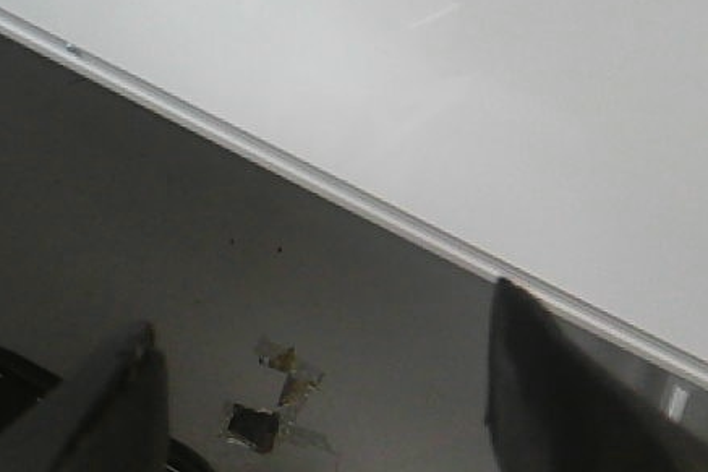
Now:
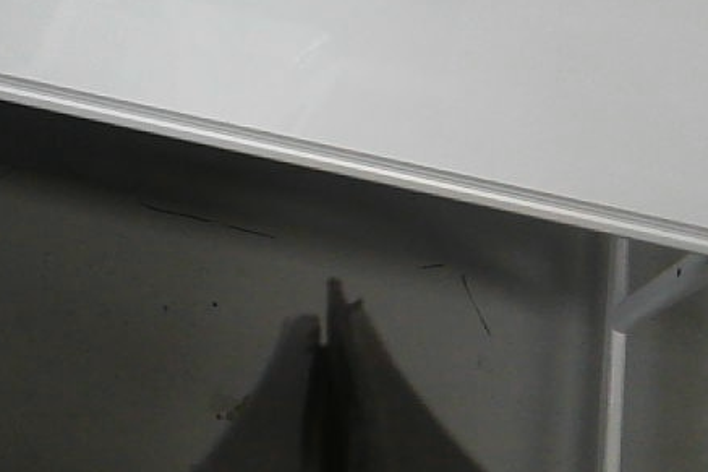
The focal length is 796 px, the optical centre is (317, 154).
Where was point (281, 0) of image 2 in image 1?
[440, 83]
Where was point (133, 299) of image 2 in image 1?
[203, 224]
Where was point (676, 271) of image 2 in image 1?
out of view
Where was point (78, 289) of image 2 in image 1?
[152, 202]
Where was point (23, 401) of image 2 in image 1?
[81, 298]
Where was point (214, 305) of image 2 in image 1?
[279, 250]
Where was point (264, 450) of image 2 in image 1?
on the gripper
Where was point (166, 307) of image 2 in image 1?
[232, 240]
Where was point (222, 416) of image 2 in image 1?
[264, 360]
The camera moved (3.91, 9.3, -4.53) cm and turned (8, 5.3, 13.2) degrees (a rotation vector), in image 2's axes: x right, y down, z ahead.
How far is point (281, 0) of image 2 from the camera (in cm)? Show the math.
Match in image 1: (440, 83)
Lens distortion: small
With the camera's turn undone = (440, 83) rotated by (-8, -5.3, -13.2) degrees = (359, 176)
Parallax in y = 176 - 0 = 176 px
Pixels from centre = 176 - 154 = 22 px
Depth = (focal length * move down - pixels from centre * move ahead) / parallax = (796 * 9.3 - 22 * (-4.53)) / 176 = (7402.8 - (-99.66)) / 176 = 7502.46 / 176 = 42.6 cm
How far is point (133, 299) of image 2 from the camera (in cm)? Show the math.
Match in image 1: (203, 224)
Lens distortion: small
With the camera's turn undone = (203, 224) rotated by (-8, -5.3, -13.2) degrees = (156, 374)
Parallax in y = 374 - 299 = 75 px
Pixels from centre = 374 - 154 = 220 px
Depth = (focal length * move down - pixels from centre * move ahead) / parallax = (796 * 9.3 - 220 * (-4.53)) / 75 = (7402.8 - (-996.6)) / 75 = 8399.4 / 75 = 112.0 cm
